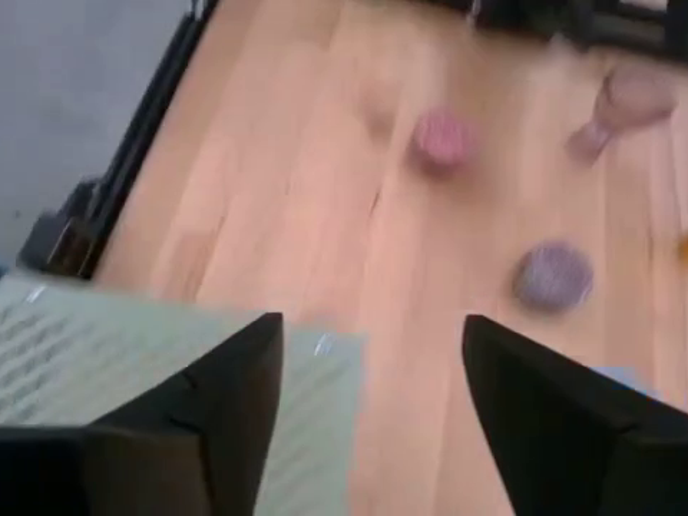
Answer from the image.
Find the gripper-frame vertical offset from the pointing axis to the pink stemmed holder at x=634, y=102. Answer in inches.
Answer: 1.5 in up
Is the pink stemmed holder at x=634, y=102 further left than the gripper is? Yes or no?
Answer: No
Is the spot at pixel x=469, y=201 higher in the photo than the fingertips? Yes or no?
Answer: Yes
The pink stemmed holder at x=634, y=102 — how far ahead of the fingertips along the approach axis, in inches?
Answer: 14.1 in
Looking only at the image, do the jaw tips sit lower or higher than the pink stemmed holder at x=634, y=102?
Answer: Lower
